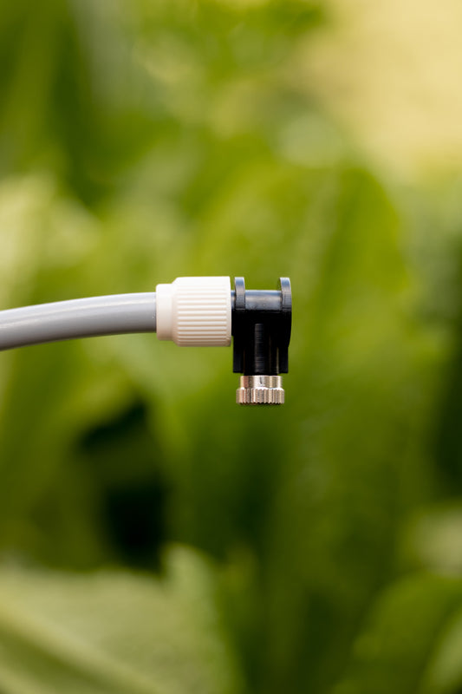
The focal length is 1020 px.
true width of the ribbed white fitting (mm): 13
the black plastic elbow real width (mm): 11
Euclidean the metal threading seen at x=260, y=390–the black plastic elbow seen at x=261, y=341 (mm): 10
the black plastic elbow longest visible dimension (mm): 22
